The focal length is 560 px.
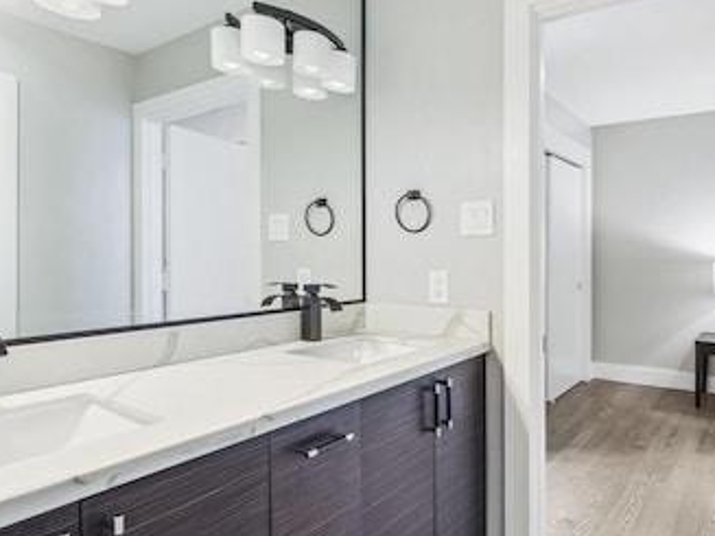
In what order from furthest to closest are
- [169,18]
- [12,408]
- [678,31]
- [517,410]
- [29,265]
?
1. [678,31]
2. [517,410]
3. [169,18]
4. [29,265]
5. [12,408]

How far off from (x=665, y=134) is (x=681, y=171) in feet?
1.18

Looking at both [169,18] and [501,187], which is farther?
[501,187]

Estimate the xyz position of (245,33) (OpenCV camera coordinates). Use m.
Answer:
(-0.37, -0.76, 1.78)

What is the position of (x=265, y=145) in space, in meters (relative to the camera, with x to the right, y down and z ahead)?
(-0.33, -0.43, 1.94)

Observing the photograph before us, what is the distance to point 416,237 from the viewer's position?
208 cm

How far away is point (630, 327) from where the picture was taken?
207 inches

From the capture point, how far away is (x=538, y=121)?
1.86 metres

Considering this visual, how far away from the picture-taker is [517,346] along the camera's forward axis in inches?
73.6

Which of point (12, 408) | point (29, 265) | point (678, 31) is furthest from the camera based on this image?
point (678, 31)

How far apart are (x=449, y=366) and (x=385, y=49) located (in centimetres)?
124

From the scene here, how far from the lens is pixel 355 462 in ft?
4.19

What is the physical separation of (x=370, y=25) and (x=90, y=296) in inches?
59.8

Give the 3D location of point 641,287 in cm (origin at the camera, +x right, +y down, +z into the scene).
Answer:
(257, 18, 521)

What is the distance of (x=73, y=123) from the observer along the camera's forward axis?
1354 millimetres

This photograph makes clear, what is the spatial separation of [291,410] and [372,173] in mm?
1320

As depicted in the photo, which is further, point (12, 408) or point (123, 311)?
point (123, 311)

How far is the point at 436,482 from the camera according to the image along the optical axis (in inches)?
64.0

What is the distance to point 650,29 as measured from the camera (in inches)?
121

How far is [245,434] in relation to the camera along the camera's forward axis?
974mm

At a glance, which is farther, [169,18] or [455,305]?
[455,305]

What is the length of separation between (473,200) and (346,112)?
611 millimetres

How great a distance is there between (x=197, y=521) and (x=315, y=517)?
322mm
